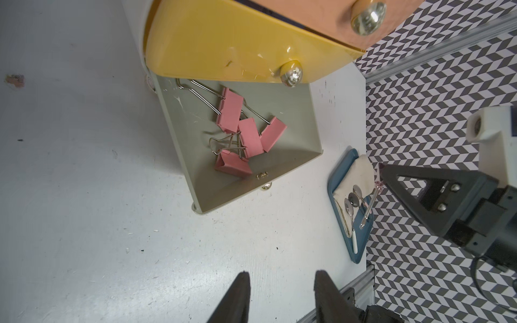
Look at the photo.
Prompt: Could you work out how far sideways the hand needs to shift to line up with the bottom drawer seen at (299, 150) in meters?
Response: 0.045 right

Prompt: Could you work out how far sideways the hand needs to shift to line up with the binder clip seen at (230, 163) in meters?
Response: 0.057 left

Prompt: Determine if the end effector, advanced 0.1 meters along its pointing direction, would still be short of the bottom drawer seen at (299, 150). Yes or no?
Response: Yes.

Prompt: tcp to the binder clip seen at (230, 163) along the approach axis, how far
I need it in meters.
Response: 0.162

